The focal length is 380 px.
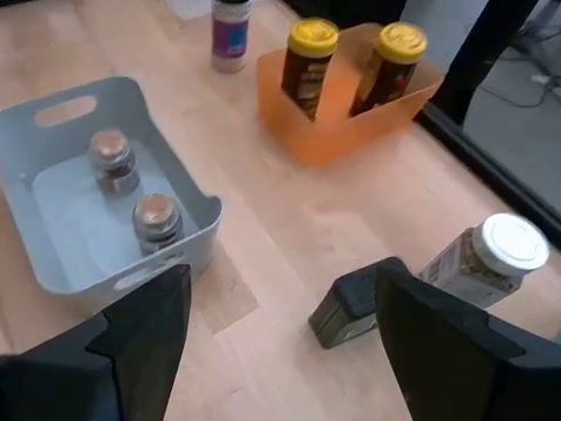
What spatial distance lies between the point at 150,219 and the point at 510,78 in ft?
7.78

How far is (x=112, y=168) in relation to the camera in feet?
1.09

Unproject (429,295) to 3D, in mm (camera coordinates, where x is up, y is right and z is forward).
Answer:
(-19, 32, 86)

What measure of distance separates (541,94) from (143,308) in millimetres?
2492

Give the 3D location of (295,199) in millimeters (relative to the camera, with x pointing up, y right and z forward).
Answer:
(11, 14, 400)

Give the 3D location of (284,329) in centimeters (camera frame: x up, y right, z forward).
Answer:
(-10.0, 0.3, 32.2)

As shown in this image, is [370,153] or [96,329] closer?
[96,329]

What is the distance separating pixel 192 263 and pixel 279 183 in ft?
0.47

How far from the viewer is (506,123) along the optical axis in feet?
6.24

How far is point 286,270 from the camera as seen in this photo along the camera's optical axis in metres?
0.35

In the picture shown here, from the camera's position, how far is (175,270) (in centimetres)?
9.7

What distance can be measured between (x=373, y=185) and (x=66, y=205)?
0.32 meters

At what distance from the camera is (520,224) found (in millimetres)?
284

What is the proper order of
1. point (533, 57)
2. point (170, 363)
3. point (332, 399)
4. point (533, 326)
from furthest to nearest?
point (533, 57)
point (533, 326)
point (332, 399)
point (170, 363)

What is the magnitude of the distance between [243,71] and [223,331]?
1.131ft

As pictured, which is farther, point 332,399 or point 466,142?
point 466,142

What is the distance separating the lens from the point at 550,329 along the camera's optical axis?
1.190ft

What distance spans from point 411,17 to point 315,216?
240.8 cm

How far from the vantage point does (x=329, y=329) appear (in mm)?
295

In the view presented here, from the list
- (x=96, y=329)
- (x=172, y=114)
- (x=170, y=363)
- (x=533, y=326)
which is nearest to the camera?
(x=96, y=329)

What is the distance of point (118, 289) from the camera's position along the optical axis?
0.866ft

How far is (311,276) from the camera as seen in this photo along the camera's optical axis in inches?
13.95

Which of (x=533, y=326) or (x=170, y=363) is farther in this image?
(x=533, y=326)
